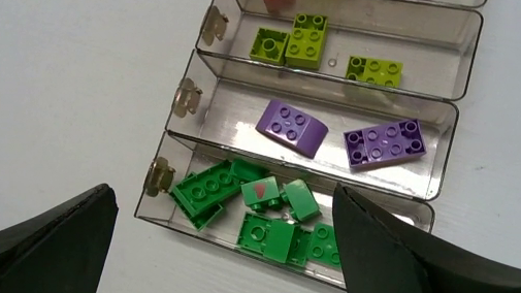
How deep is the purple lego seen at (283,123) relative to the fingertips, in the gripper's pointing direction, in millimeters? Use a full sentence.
Looking down the gripper's axis, the fingertips are behind the purple lego seen at (283,123) by 176 mm.
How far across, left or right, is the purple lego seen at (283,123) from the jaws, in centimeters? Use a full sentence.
I need to move sideways to line up with the purple lego seen at (283,123), and the move is 4 cm right.
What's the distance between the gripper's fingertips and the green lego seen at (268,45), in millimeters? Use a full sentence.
The Euclidean distance from the gripper fingertips to the green lego seen at (268,45) is 285 mm.
